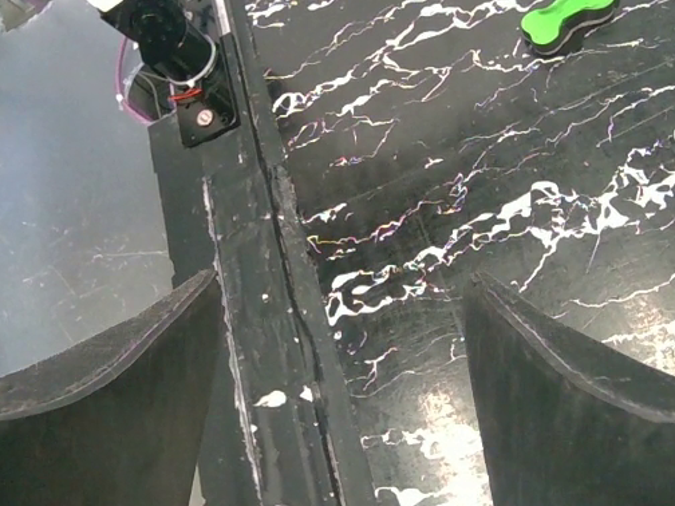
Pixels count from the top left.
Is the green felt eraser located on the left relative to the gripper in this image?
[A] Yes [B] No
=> [B] No
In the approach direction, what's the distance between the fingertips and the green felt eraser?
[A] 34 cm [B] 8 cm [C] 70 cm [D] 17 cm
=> [A] 34 cm
